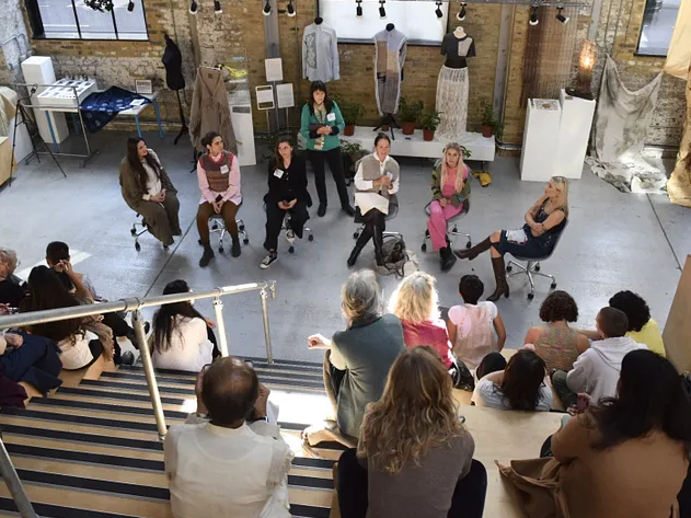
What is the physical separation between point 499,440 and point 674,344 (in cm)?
230

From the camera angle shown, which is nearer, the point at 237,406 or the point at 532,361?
the point at 237,406

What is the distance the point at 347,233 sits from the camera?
747cm

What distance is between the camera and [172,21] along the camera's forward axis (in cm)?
898

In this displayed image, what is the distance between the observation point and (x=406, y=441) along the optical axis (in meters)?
2.41

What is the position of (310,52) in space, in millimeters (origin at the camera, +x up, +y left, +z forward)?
(2472, 418, 8491)

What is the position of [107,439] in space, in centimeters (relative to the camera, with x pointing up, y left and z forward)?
(-81, 106, 319)

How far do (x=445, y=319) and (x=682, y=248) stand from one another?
114 inches

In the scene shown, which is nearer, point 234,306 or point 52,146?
point 234,306

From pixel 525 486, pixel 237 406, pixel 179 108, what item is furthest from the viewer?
pixel 179 108

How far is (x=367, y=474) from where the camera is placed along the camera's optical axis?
262cm

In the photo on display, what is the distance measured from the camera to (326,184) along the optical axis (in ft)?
28.1

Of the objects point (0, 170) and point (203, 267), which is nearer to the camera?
point (203, 267)

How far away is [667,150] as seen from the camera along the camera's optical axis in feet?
29.1

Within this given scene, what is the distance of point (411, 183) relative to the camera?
846cm

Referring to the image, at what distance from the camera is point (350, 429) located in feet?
11.8

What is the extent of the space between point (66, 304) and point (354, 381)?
200 cm

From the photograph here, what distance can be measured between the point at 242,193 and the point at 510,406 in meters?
5.19

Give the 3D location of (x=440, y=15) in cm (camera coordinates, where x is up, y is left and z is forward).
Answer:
(280, -110, 818)

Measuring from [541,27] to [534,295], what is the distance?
3466mm

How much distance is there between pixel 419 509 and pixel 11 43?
874 centimetres

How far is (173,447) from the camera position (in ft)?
8.12

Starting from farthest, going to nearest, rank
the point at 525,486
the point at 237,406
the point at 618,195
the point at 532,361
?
the point at 618,195, the point at 532,361, the point at 525,486, the point at 237,406
